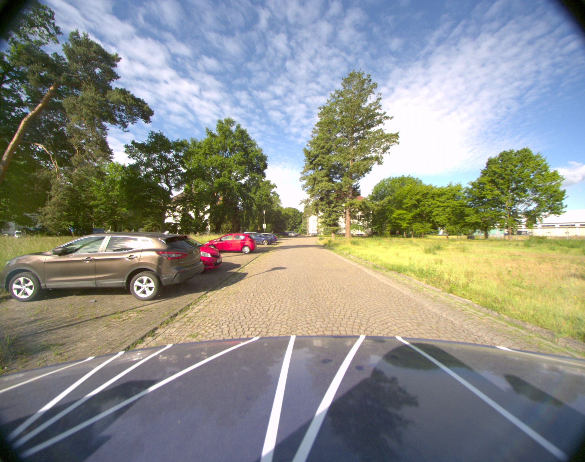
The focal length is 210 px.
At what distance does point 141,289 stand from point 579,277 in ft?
44.0

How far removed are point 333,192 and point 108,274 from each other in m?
35.1

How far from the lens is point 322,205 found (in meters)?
38.3

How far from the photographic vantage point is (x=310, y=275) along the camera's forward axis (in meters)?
7.69

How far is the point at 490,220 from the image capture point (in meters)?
27.2

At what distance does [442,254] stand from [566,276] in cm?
657

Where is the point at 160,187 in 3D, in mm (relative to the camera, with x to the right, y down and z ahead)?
(-18751, -6415, 28858)

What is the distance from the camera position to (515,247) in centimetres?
1771

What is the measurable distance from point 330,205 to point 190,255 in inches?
1308

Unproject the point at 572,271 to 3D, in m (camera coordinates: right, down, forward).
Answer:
(10.80, 1.50, 7.97)

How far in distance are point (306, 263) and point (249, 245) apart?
599 centimetres

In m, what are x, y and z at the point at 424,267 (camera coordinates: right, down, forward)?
(5.53, 1.44, 8.70)

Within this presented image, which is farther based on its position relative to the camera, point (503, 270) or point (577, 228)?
point (577, 228)

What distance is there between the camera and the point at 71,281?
458cm

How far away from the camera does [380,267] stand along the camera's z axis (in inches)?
358

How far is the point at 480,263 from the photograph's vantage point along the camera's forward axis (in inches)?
402

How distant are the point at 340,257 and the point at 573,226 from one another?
123174mm

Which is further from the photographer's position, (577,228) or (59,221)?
(577,228)

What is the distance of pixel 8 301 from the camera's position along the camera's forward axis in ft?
15.7

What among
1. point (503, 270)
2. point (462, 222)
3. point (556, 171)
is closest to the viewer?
point (503, 270)

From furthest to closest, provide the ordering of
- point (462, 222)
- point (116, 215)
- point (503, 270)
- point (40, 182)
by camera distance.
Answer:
1. point (116, 215)
2. point (462, 222)
3. point (40, 182)
4. point (503, 270)

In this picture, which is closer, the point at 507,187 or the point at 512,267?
the point at 512,267

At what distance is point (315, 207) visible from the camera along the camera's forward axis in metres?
37.6
